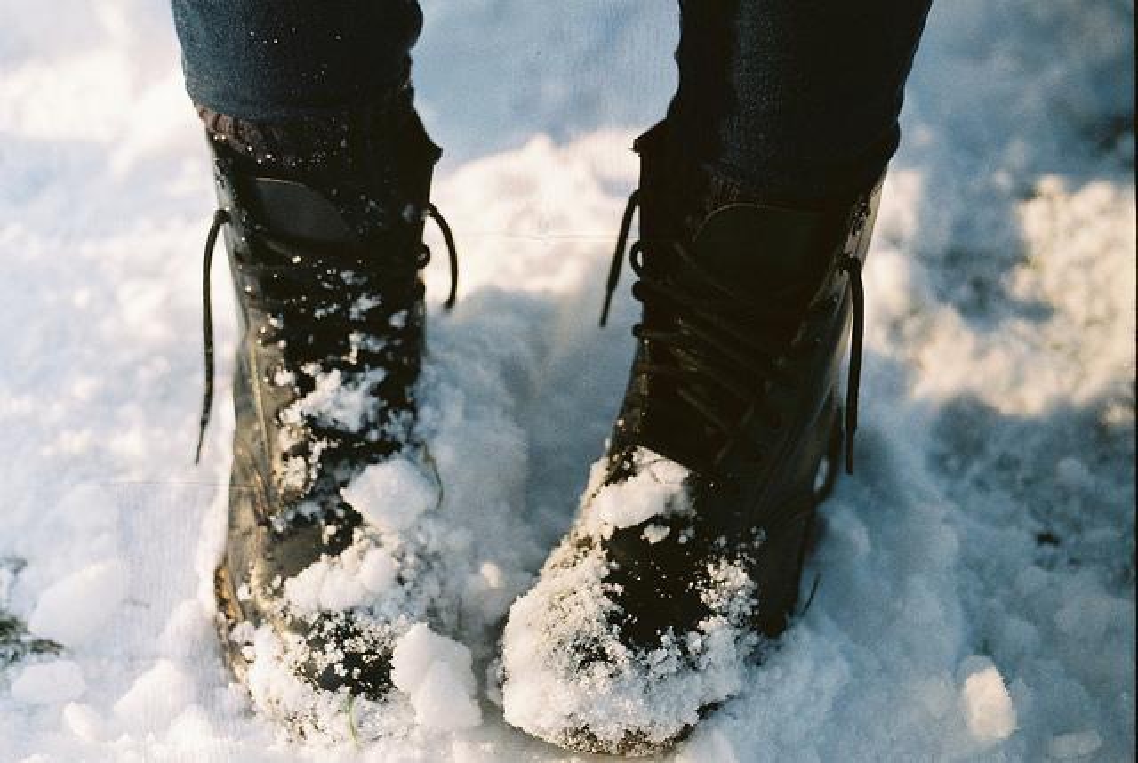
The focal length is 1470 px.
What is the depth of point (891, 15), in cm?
54.5
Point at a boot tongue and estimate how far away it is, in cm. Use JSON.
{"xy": [767, 251], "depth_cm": 61.0}
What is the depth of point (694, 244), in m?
0.624
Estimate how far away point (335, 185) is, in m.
0.622
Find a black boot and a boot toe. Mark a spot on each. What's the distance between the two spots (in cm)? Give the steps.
Black boot: pixel (320, 399), depth ~ 66.1 cm
Boot toe: pixel (619, 651), depth ~ 63.2 cm
Offset across the image ~ 17.2 cm
Depth offset = 66.1 - 63.2 = 2.9 cm
Distance = sqrt(offset across the image**2 + depth offset**2) = sqrt(17.2**2 + 2.9**2) = 17.4 cm
